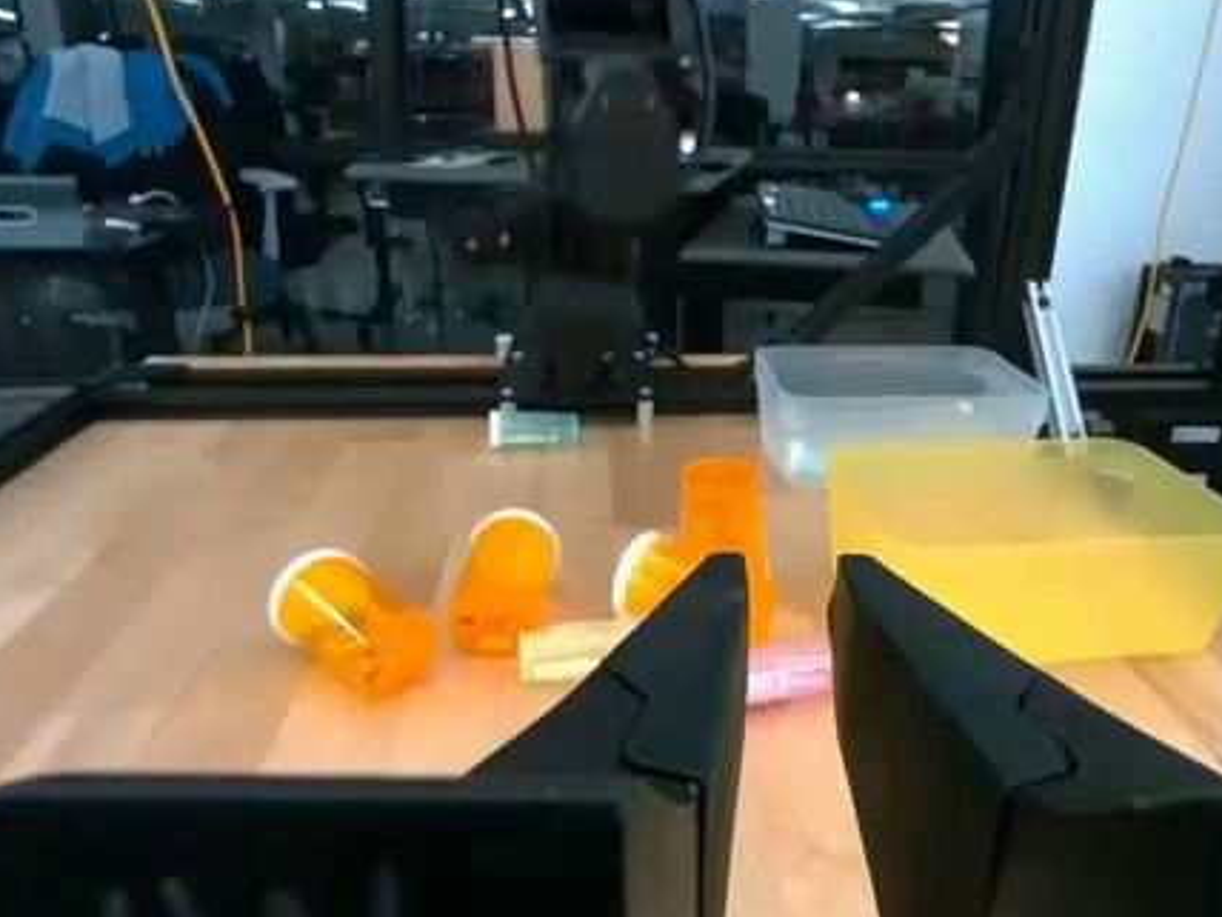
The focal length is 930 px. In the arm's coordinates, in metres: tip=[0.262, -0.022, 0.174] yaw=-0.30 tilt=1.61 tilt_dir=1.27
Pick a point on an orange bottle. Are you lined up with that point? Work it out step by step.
Orange bottle: at (366, 635)
Spot straight below the gripper: below the image
Gap right in the image ≈ -0.150 m
Gap up in the image ≈ 0.250 m
Image right, in the arm's axes = (cos(yaw), sin(yaw)) = (cos(-0.30), sin(-0.30)) = (0.955, -0.296)
Image up, in the arm's axes = (-sin(yaw), cos(yaw)) = (0.296, 0.955)
Move = gap right * image right + gap up * image up = -0.150 * (0.955, -0.296) + 0.250 * (0.296, 0.955) = (-0.069, 0.283) m
Target = tip + move = (0.262, -0.022) + (-0.069, 0.283) = (0.193, 0.261) m
Length of the move = sqrt((-0.069)^2 + 0.283^2) = 0.291 m
Lined up (within 0.02 m)? 0.291 >= 0.02, so no
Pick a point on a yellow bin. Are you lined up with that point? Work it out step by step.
Yellow bin: at (1072, 544)
Spot straight below the gripper: below the image
Gap right in the image ≈ 0.154 m
Gap up in the image ≈ 0.275 m
Image right, in the arm's axes = (cos(yaw), sin(yaw)) = (cos(-0.30), sin(-0.30)) = (0.955, -0.296)
Image up, in the arm's axes = (-sin(yaw), cos(yaw)) = (0.296, 0.955)
Move = gap right * image right + gap up * image up = 0.154 * (0.955, -0.296) + 0.275 * (0.296, 0.955) = (0.228, 0.217) m
Target = tip + move = (0.262, -0.022) + (0.228, 0.217) = (0.490, 0.195) m
Length of the move = sqrt(0.228^2 + 0.217^2) = 0.315 m
Lined up (within 0.02 m)? 0.315 >= 0.02, so no
